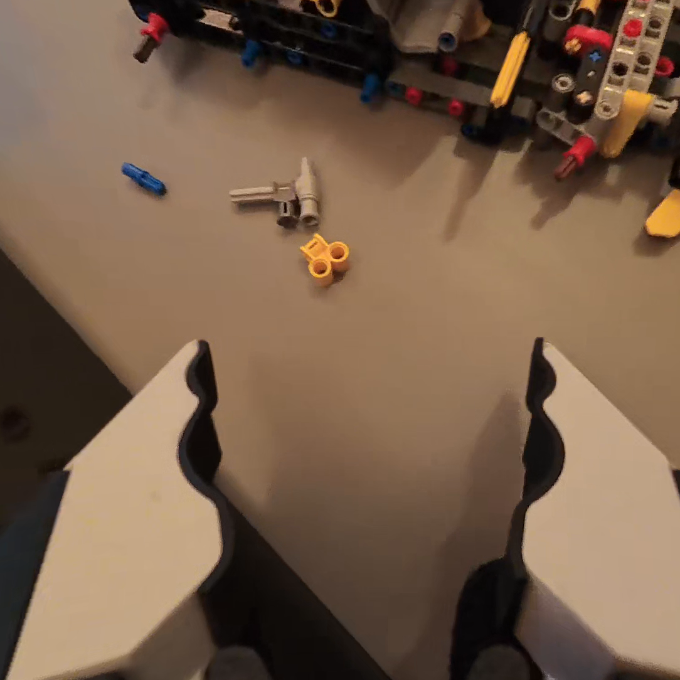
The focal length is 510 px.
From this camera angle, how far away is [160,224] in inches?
7.59

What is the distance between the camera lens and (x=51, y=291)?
0.188 metres

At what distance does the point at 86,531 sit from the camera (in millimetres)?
77

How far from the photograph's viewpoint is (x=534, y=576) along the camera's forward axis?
0.211 ft

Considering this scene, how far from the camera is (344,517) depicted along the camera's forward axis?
0.152 m

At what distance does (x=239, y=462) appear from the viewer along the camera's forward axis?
161mm

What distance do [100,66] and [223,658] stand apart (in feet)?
0.754

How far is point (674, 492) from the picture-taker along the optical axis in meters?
0.076

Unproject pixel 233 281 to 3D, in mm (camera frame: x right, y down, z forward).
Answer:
(-37, -18, 183)

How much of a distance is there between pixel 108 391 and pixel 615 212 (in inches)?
7.12

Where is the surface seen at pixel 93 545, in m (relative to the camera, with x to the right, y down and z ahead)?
(-0.036, 0.031, 0.074)

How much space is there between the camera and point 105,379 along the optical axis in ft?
0.540

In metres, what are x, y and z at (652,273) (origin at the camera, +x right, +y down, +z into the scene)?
(0.107, -0.021, 0.169)

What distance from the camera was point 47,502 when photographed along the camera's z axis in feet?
0.270
